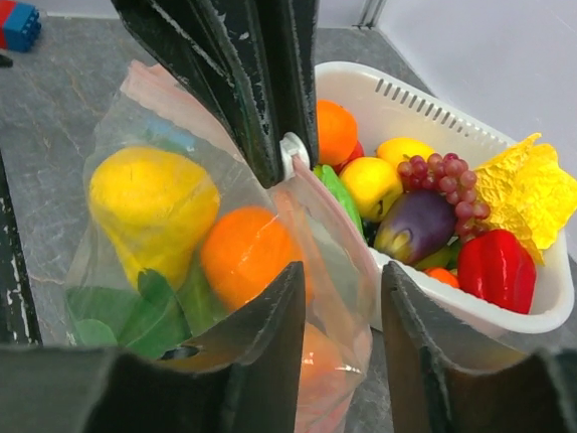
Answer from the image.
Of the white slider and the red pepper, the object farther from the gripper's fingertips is the red pepper.
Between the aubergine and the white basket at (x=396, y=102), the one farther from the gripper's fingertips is the white basket.
